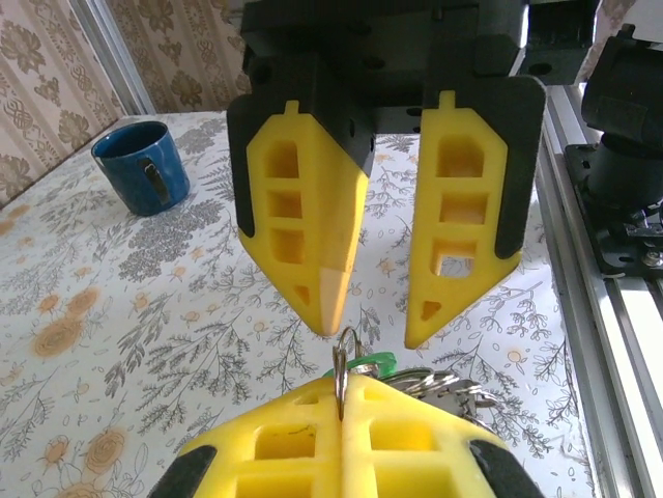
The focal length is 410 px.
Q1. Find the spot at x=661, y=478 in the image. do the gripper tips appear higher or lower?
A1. higher

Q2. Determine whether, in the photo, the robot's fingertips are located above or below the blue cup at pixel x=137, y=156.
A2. below

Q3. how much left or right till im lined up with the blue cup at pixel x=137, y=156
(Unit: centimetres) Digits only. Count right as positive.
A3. -22.0

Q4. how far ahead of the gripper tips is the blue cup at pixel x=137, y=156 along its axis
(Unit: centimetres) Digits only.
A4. 36.9

